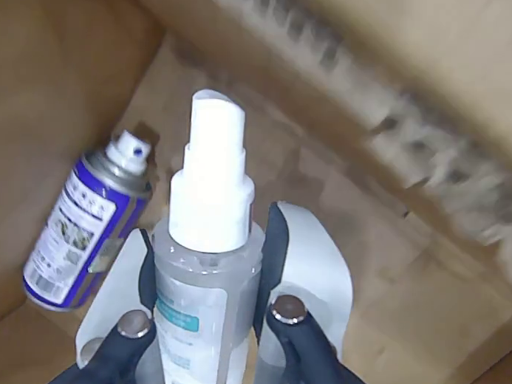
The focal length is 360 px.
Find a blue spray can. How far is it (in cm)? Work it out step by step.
Pixel: (84, 231)
Edge pixels: (44, 307), (136, 136)
Apparent size = sqrt((136 - 44)^2 + (307 - 136)^2) = 194 px
Physical size: about 11.7 cm
Distance from the camera = focal length * physical size / apparent size = 360 * 11.7 / 194 = 21.7 cm
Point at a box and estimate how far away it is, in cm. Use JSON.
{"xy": [20, 71], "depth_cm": 11.8}
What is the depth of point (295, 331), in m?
0.087
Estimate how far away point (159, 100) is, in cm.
21.6
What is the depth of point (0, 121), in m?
0.125
